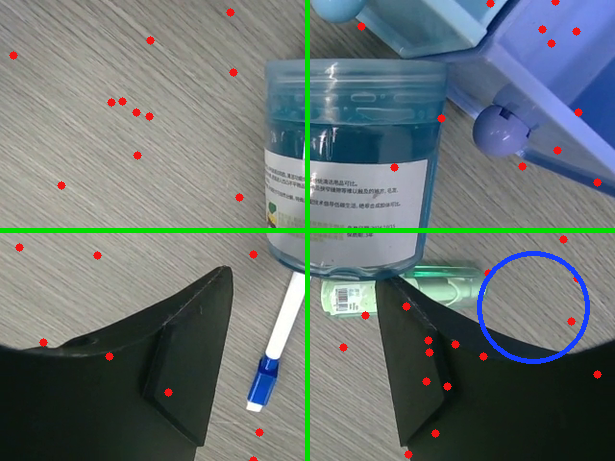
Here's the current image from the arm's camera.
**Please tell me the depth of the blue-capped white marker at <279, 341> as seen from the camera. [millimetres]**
207 millimetres

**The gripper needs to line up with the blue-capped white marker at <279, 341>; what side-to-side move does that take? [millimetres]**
14 millimetres to the left

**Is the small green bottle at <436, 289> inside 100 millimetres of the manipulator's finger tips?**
yes

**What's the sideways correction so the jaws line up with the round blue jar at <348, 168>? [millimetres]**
15 millimetres to the right

